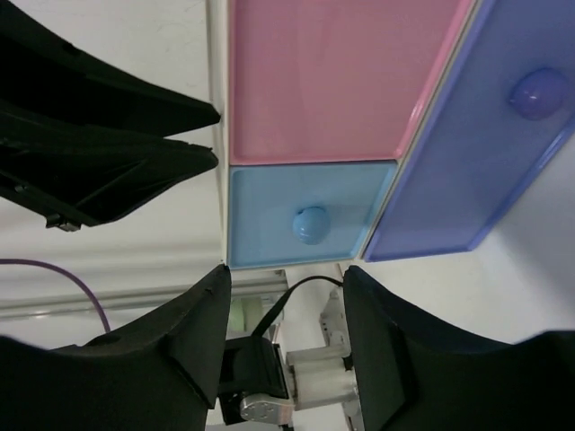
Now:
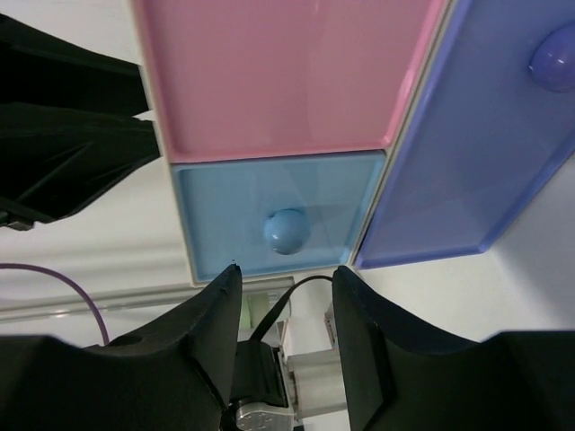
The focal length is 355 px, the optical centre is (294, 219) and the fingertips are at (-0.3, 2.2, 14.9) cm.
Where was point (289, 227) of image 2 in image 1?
[314, 222]
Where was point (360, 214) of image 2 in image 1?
[372, 212]
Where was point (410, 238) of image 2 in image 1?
[412, 235]
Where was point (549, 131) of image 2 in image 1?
[526, 149]
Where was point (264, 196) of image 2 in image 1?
[296, 195]
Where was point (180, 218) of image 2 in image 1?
[227, 212]
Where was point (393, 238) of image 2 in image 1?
[397, 234]
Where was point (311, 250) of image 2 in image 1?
[329, 243]
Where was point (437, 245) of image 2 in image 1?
[433, 242]
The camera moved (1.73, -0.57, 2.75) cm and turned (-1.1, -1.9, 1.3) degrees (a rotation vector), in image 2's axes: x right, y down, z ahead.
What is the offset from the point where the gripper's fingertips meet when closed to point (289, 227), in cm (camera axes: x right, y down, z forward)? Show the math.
In image 1: (314, 222)
Lens distortion: small
Corrected for the turn = (314, 222) rotated by (1.1, 1.9, -1.3) degrees = (326, 215)
Parallax in x = 326 - 289 = 37 px
Pixels from centre = 326 - 294 = 32 px
Depth = (focal length · move right - pixels from centre · move ahead) / parallax = (355 · 1.73 - 32 · 2.75) / 37 = (614.15 - 88) / 37 = 526.15 / 37 = 14.2 cm
Right of the camera = (x - centre x) · depth / focal length = (289 - 294) · 14.2 / 355 = -0.2 cm
Down from the camera = (y - centre y) · depth / focal length = (227 - 219) · 14.2 / 355 = 0.3 cm
Offset = (right, down, depth) - fingertips = (-0.2, 0.3, 14.2) - (-0.3, 2.2, 14.9) = (0.1, -1.9, -0.7) cm
Would the fingertips close on that exact spot? maybe
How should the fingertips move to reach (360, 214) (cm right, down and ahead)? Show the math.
In image 1: (372, 212)
Lens distortion: small
Corrected for the turn = (372, 212) rotated by (1.1, 1.9, -1.3) degrees = (384, 203)
Parallax in x = 384 - 360 = 24 px
Pixels from centre = 384 - 294 = 90 px
Depth = (focal length · move right - pixels from centre · move ahead) / parallax = (355 · 1.73 - 90 · 2.75) / 24 = (614.15 - 247.5) / 24 = 366.65 / 24 = 15.3 cm
Right of the camera = (x - centre x) · depth / focal length = (360 - 294) · 15.3 / 355 = 2.8 cm
Down from the camera = (y - centre y) · depth / focal length = (214 - 219) · 15.3 / 355 = -0.2 cm
Offset = (right, down, depth) - fingertips = (2.8, -0.2, 15.3) - (-0.3, 2.2, 14.9) = (3.1, -2.4, 0.4) cm
Would the fingertips close on that exact spot? no
